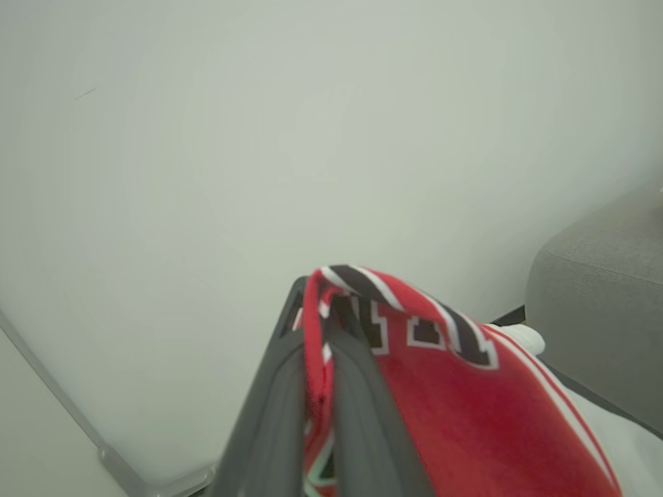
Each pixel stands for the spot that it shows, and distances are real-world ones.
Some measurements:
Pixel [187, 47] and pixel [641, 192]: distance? 0.856 meters
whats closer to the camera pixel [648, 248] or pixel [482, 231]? pixel [648, 248]
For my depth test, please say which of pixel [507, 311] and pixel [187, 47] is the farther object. pixel [507, 311]
